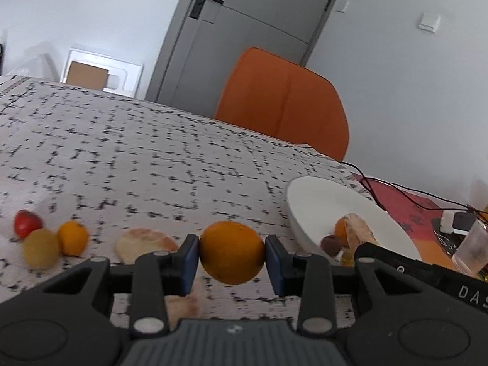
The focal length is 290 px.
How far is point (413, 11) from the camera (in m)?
0.958
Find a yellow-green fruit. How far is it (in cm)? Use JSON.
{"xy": [39, 247], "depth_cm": 15.0}
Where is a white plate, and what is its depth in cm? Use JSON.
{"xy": [316, 202], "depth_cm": 36.2}
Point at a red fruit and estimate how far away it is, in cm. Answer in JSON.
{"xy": [27, 221], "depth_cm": 16.1}
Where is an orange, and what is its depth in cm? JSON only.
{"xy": [231, 247], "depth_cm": 13.3}
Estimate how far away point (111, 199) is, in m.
0.240
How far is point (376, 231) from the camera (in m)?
0.363
